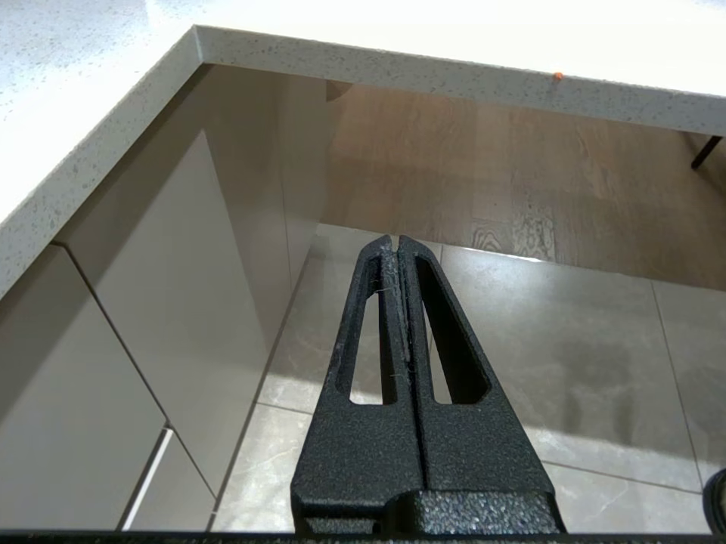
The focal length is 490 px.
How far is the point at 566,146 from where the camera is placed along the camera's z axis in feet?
6.27

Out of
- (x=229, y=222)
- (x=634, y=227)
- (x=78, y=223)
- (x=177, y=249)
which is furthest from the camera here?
(x=634, y=227)

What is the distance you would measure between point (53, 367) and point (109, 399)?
0.10 meters

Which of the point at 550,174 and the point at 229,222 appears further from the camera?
the point at 550,174

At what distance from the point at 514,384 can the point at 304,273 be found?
628mm

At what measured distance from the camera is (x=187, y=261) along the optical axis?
1.890 feet

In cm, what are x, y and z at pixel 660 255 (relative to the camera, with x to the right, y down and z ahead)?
(92.2, -5.2, 153.8)

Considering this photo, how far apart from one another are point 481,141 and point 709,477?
1285mm

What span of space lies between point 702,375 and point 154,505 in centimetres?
129.7

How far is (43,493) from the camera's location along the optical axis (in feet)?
1.27

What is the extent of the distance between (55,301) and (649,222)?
1750 mm

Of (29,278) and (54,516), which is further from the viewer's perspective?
(54,516)

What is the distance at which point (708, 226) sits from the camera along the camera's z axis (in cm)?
164.6

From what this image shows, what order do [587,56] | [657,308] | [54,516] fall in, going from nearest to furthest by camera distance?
[54,516], [587,56], [657,308]

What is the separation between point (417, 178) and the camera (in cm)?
171.3

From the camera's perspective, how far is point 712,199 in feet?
5.73

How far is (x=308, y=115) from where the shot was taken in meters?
1.04

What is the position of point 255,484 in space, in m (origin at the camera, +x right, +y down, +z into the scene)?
(-0.222, 0.438, 0.997)

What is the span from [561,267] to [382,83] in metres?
1.17

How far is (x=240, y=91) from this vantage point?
2.061ft

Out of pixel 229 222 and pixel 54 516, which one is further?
pixel 229 222

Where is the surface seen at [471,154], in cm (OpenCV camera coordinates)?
(39.9, -43.3, 183.2)

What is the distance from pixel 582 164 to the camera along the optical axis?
6.040 feet
